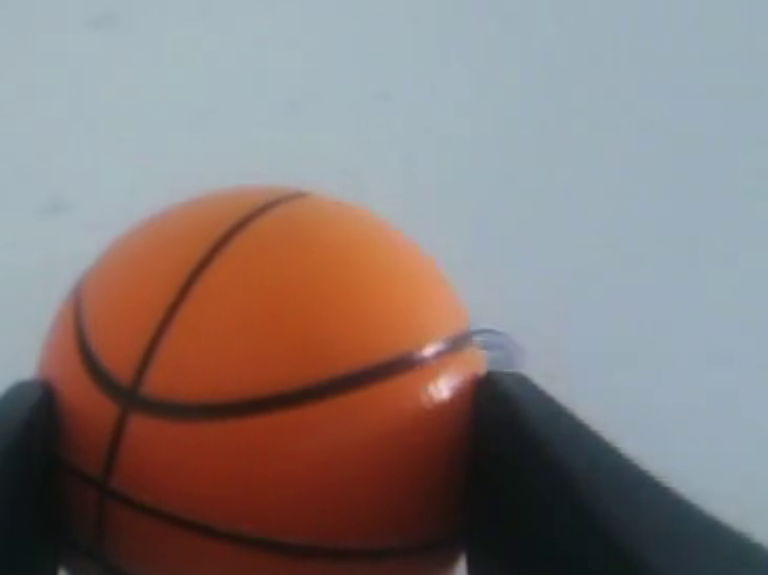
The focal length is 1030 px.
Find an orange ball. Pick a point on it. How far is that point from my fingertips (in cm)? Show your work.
Where the fingertips would meet: pixel (279, 497), depth ≈ 12.0 cm
Orange ball: pixel (261, 364), depth ≈ 10.6 cm
Ahead = object depth - fingertip depth = 10.6 - 12.0 = -1.4 cm
Right of the fingertips ≈ -0.2 cm
Down from the fingertips ≈ -1.7 cm
Distance = sqrt(ahead^2 + right^2 + down^2) = sqrt((-1.4)^2 + (-0.2)^2 + (-1.7)^2) = 2.2 cm
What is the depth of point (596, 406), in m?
0.364
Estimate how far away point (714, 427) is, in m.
0.391
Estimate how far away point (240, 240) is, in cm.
11.4
